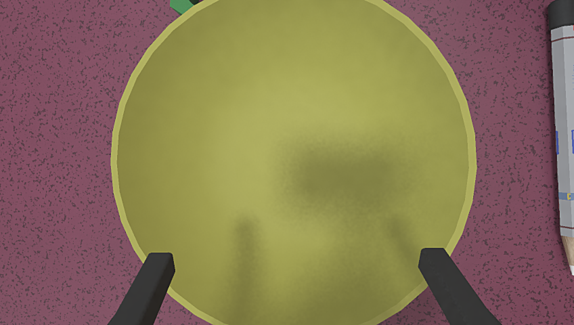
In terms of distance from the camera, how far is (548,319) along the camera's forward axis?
177mm

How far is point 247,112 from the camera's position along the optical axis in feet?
0.60

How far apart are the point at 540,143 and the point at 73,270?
0.905ft

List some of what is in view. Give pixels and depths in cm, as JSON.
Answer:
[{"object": "pencil", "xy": [564, 114], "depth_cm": 16.3}, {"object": "bowl", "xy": [293, 160], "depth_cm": 18.3}]

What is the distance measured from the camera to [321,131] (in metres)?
0.18

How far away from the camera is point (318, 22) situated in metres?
0.15

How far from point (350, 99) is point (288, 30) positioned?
0.154ft

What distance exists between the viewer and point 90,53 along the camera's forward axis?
198 mm

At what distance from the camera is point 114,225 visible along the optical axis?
0.660 feet

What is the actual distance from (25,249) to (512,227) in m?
0.28

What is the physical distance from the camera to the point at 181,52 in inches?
6.09

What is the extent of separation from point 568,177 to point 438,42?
0.09m

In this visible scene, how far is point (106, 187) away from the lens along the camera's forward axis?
200mm

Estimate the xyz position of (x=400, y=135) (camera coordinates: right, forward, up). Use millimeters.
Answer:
(56, 165, 13)

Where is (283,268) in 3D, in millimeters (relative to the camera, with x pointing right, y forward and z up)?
(-2, 175, -55)

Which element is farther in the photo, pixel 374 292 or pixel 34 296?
pixel 34 296

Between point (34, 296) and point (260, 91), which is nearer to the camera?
point (260, 91)
